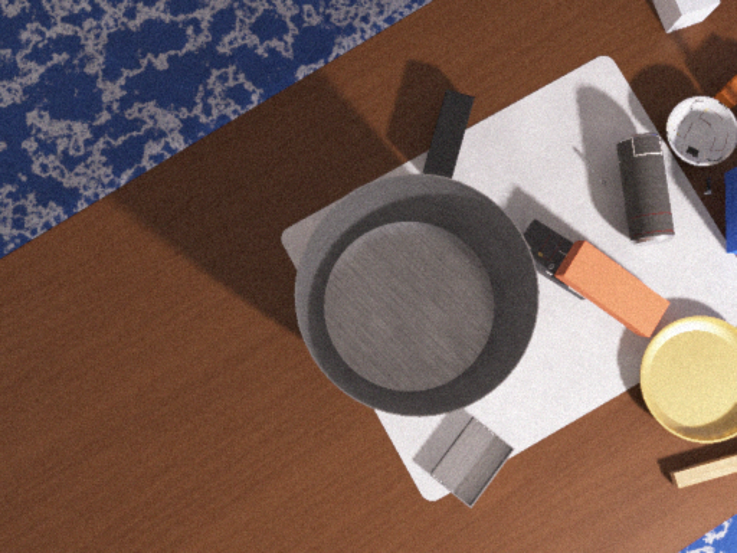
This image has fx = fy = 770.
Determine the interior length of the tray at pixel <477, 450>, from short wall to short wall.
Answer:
0.085m
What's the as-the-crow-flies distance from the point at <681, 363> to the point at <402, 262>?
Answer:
0.370m
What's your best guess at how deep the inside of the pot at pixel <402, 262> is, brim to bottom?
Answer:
0.159m
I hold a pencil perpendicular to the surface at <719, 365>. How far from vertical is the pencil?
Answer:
0 degrees
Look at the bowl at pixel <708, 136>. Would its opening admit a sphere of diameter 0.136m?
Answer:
no
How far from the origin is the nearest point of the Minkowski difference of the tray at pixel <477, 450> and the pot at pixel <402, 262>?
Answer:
0.046m
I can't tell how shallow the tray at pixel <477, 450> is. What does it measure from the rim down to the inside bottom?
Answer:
0.014m
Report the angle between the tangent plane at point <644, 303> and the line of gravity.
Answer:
76 degrees
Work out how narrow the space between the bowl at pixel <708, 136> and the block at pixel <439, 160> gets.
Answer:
0.243m
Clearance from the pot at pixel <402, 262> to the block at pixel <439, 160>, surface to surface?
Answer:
0.051m
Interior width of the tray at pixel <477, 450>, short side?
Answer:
0.058m
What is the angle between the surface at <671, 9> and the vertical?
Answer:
1 degree
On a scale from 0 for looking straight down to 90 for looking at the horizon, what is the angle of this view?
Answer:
7 degrees
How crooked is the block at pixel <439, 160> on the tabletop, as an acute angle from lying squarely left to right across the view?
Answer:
74 degrees
